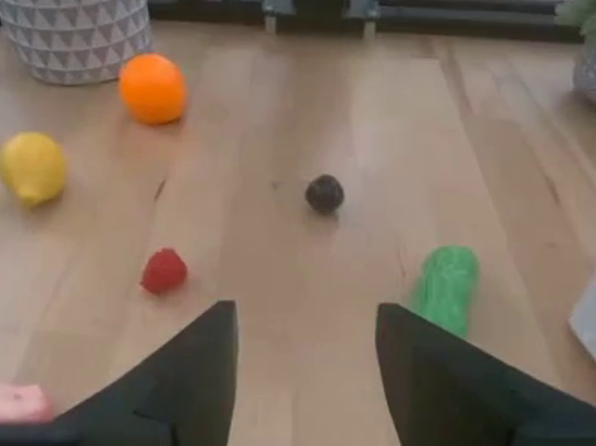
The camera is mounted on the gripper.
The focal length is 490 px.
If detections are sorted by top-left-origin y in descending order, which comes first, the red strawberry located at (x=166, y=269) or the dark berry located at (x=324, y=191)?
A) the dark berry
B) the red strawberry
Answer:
B)
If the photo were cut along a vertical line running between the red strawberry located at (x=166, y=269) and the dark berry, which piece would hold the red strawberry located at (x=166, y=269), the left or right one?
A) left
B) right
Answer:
A)
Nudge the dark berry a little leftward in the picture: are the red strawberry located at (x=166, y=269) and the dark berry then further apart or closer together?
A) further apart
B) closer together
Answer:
B)
